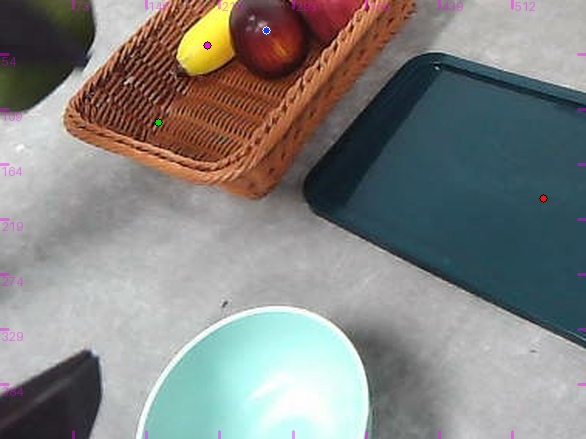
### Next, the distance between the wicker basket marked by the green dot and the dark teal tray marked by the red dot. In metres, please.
~0.319 meters

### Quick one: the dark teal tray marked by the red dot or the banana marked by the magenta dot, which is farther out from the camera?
The banana

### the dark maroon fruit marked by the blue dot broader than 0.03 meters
Yes

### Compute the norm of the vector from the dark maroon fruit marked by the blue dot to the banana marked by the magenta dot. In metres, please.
~0.063 meters

